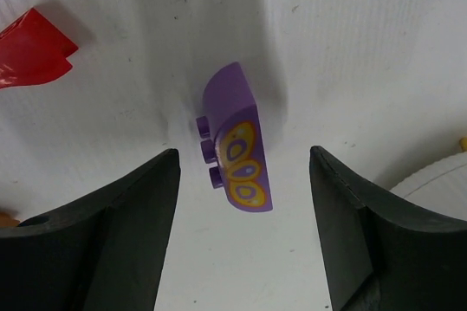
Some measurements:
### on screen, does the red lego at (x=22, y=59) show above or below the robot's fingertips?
above

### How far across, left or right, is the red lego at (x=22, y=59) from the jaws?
2.7in left

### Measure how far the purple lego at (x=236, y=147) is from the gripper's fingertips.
0.8in

